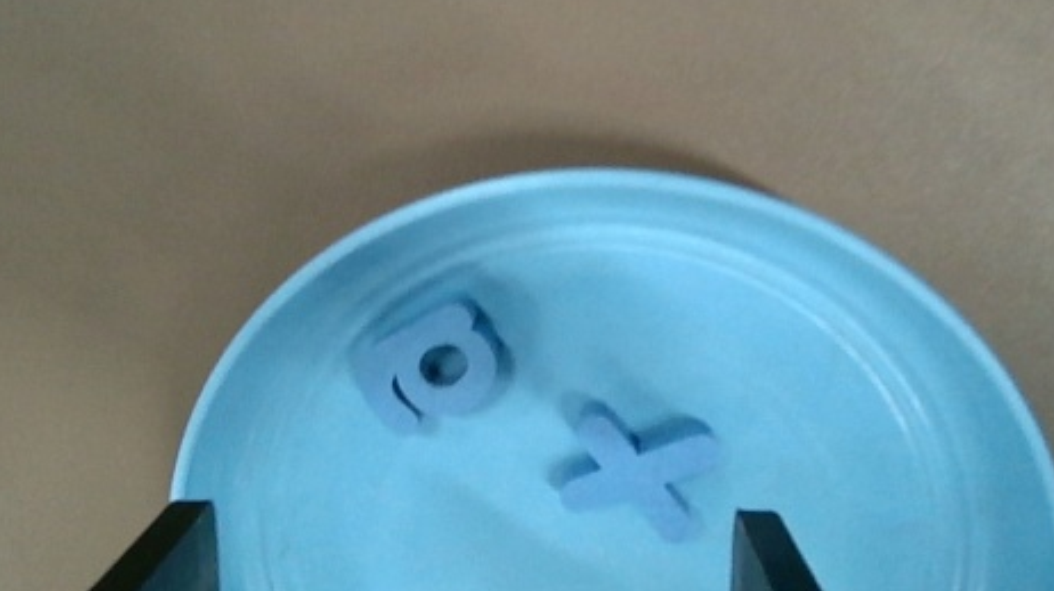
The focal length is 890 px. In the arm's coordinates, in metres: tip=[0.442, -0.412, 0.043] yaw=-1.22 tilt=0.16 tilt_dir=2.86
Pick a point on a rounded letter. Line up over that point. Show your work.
Rounded letter: at (432, 363)
Where the gripper would land: (506, 436)
Gap right in the image ≈ -0.017 m
Gap up in the image ≈ 0.019 m
Image right, in the arm's axes = (cos(yaw), sin(yaw)) = (cos(-1.22), sin(-1.22)) = (0.344, -0.939)
Image up, in the arm's axes = (-sin(yaw), cos(yaw)) = (0.939, 0.344)
Move = gap right × image right + gap up × image up = -0.017 × (0.344, -0.939) + 0.019 × (0.939, 0.344) = (0.012, 0.022) m
New position = tip + move = (0.442, -0.412) + (0.012, 0.022) = (0.454, -0.390) m
Distance to move = √(0.012² + 0.022²) = 0.025 m
Lined up before moving (within 0.02 m)? 0.025 ≥ 0.02, so no
